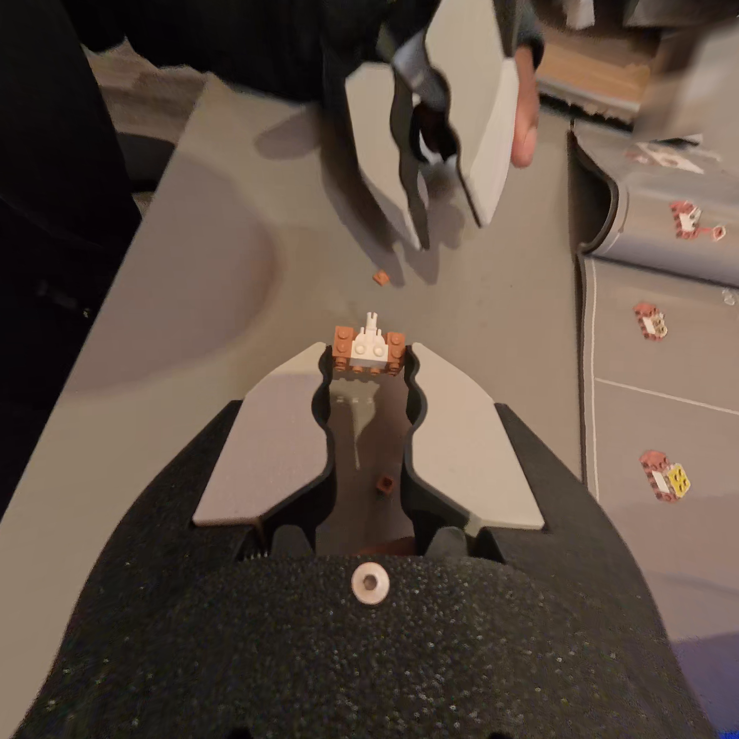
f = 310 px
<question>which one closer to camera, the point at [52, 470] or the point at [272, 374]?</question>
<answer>The point at [272, 374].</answer>
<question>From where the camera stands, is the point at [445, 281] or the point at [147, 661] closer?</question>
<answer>The point at [147, 661].</answer>
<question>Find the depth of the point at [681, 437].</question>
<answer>About 6.9 in.</answer>
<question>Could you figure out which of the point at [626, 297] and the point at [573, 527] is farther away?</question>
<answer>The point at [626, 297].</answer>
